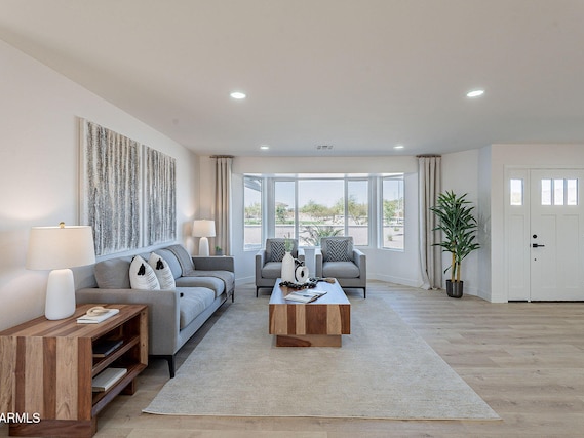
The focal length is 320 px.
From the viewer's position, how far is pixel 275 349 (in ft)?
10.3

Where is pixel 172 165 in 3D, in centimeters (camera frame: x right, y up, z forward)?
(-175, 79, 469)

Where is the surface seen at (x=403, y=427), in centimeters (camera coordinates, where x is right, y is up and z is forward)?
(71, -132, 202)

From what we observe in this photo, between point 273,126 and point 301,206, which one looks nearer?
point 273,126

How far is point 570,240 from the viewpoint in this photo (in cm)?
489

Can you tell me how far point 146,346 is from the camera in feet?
8.13

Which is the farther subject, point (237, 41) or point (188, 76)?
point (188, 76)

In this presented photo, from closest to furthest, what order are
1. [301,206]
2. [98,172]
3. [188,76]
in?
1. [188,76]
2. [98,172]
3. [301,206]

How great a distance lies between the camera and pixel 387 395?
7.68ft

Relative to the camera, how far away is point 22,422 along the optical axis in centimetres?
191

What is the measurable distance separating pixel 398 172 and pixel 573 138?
249cm

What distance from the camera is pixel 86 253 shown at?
7.15ft

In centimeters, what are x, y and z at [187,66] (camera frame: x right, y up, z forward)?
(-78, 113, 236)

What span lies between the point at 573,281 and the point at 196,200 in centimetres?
632

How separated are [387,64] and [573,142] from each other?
433cm

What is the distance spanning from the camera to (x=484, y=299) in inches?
199

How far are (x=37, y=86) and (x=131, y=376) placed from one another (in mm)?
2229

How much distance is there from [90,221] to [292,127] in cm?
241

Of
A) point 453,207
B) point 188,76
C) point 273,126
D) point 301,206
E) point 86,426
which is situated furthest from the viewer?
point 301,206

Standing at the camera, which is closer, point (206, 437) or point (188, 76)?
point (206, 437)

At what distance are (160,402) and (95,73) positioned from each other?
8.38 feet

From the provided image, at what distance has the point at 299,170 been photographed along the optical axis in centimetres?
583

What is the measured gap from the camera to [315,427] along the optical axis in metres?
2.01
